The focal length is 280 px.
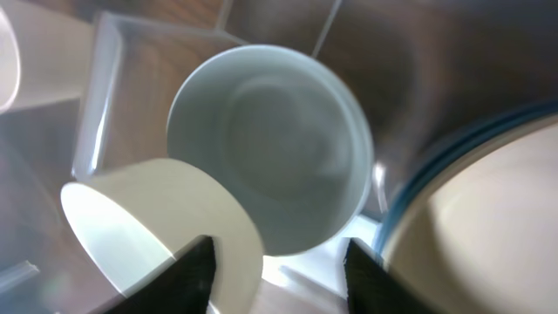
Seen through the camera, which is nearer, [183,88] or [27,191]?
[183,88]

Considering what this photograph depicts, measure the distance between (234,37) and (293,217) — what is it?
137mm

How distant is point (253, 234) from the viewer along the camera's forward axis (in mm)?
142

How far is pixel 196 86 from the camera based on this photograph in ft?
0.548

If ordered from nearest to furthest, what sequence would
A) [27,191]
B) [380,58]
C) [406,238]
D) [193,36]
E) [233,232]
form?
[233,232] → [406,238] → [380,58] → [193,36] → [27,191]

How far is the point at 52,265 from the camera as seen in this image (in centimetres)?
33.9

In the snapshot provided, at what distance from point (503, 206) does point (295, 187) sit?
4.87 inches

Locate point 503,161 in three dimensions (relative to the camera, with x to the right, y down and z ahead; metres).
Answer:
(0.123, 0.003, 0.151)

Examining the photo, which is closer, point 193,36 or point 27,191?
point 193,36

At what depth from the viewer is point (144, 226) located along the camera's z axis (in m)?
0.107

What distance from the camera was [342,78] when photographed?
19.2 cm

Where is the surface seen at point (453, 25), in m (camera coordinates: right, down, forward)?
(0.105, -0.077, 0.167)

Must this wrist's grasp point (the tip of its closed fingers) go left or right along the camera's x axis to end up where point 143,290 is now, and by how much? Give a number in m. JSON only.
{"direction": "left", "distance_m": 0.027}

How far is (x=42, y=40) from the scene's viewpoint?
0.584 ft

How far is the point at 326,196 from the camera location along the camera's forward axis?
0.622 feet

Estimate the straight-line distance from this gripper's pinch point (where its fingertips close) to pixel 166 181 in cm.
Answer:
6.7

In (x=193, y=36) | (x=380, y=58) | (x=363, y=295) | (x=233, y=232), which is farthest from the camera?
(x=193, y=36)

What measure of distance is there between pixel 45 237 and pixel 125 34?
0.864 ft

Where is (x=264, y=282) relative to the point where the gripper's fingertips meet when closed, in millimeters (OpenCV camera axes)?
(-10, 77, 156)

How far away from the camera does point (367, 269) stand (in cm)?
7.2

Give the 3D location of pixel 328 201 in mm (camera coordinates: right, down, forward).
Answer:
(34, 30, 186)

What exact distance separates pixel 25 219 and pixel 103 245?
0.245 metres

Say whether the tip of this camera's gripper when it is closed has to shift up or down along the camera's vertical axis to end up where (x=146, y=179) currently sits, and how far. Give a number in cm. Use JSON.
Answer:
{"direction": "up", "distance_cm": 2.4}

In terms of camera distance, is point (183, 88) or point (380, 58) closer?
point (183, 88)

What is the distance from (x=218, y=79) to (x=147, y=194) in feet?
0.282

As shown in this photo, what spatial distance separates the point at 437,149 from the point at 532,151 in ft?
0.157

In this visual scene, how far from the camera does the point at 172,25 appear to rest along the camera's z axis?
22.0 centimetres
